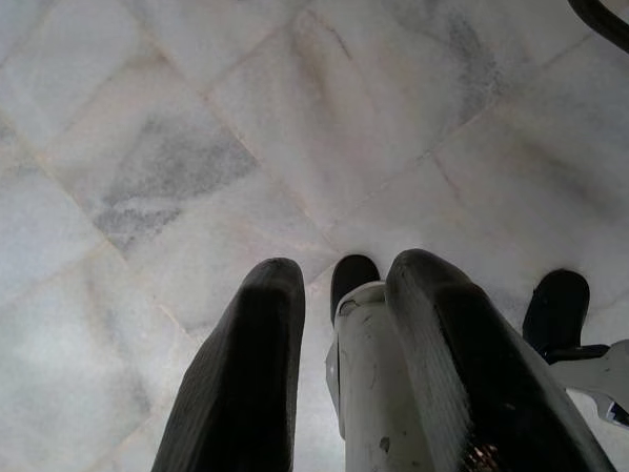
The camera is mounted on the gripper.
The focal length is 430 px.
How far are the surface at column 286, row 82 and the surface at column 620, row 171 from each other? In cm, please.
50.1 cm

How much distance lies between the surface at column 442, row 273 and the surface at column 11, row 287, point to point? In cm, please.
78.3 cm

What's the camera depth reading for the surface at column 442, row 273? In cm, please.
8.1 cm

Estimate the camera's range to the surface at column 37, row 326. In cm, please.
67.3 cm

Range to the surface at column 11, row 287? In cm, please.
67.7 cm

